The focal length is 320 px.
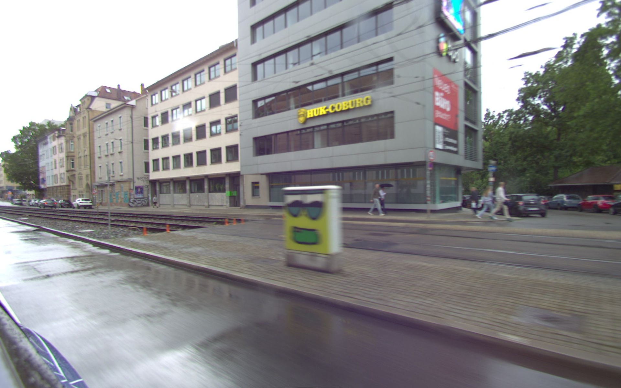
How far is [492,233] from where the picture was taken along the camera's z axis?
9844 millimetres

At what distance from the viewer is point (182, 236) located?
31.5 feet

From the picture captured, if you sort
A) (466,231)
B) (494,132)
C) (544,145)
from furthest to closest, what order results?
(494,132), (544,145), (466,231)

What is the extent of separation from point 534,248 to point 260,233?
6.95 meters

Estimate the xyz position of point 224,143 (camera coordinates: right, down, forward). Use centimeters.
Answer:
(-864, -519, 3444)

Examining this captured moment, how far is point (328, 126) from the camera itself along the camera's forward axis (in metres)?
24.1

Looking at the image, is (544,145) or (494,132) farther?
(494,132)

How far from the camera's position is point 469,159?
23537 millimetres

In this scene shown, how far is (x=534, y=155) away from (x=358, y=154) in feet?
114

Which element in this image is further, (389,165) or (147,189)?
(147,189)

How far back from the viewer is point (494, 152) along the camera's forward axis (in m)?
56.8

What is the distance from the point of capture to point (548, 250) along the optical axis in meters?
6.54

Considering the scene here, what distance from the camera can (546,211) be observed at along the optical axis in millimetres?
19925

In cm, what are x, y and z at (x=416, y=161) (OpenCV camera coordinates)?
(650, -182, 1898)

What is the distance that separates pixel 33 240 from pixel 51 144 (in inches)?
3385

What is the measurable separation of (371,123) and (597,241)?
1633 cm

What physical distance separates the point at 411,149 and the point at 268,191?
50.8 feet

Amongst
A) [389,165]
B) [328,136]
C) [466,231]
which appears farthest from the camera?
[328,136]

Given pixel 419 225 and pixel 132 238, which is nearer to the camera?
pixel 132 238

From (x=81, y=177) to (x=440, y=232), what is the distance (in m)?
71.7

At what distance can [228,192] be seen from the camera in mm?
33812

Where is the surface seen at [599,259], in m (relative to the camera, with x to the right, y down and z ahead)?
(5.14, 1.13, 5.65)

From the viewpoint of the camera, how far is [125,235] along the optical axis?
33.8 ft
